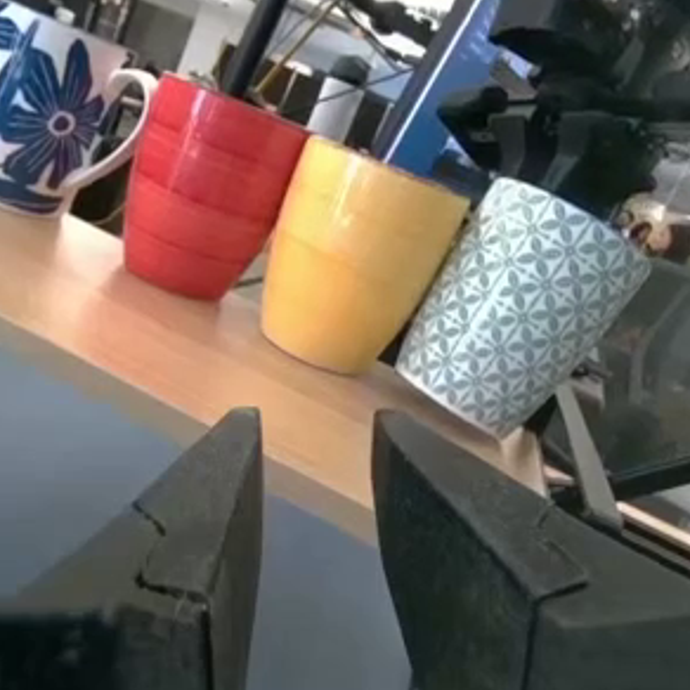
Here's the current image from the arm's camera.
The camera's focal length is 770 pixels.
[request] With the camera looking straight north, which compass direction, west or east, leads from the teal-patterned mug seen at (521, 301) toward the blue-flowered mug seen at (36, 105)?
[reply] West
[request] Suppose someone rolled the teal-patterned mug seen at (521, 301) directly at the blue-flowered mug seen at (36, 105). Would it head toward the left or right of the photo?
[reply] Left
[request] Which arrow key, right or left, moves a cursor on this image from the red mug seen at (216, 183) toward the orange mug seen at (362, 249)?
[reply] Right
